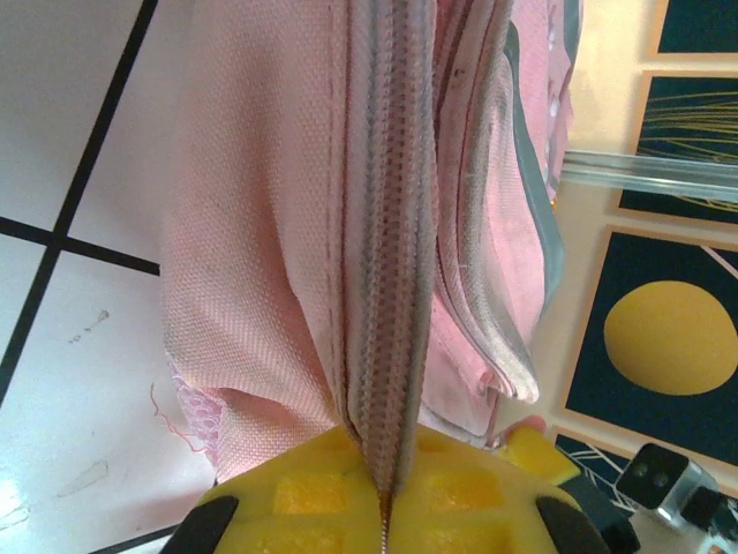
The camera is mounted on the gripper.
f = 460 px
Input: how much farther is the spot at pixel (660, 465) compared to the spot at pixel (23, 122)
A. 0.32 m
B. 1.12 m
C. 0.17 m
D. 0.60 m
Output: C
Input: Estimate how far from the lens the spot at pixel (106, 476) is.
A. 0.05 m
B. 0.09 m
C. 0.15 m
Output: C
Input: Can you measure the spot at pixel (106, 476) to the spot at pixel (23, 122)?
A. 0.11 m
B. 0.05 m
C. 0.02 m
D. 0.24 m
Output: A
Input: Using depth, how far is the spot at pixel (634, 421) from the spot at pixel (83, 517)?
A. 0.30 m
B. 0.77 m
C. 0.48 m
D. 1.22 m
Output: B
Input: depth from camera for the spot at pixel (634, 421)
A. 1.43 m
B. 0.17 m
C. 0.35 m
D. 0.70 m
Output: D
